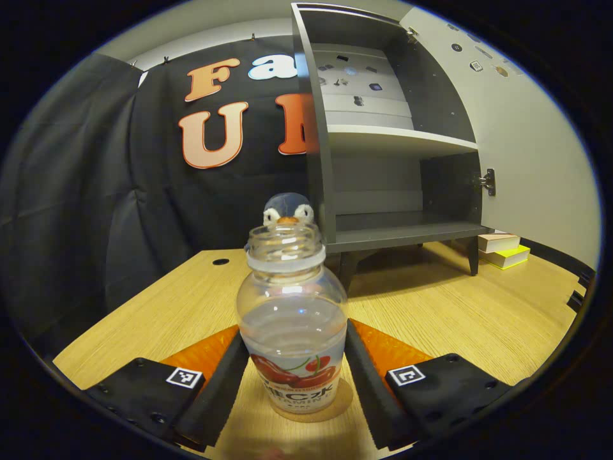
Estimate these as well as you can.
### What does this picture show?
A gripper holds a clear, open plastic bottle with cherries on its label over a light wooden table, with a plush penguin, an open grey cabinet and a black curtain with large letters behind it.

### I'd like the distance from the camera to the counter at (461, 319). Tell me briefly.
Roughly 240 millimeters.

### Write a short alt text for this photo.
A gripper holding a clear bottle in front of a plush penguin and an open grey cabinet.

### Compare the surface at (212, 289) with the bottle at (293, 319): which one is closer to the camera? Answer in a sentence.
The bottle at (293, 319) is nearer.

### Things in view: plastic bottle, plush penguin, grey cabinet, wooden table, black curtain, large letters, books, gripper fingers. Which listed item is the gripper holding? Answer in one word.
Bottle

### In this picture, how far from the camera is the toy penguin at (287, 210)? Tell me briefly.
Maybe 387 millimeters.

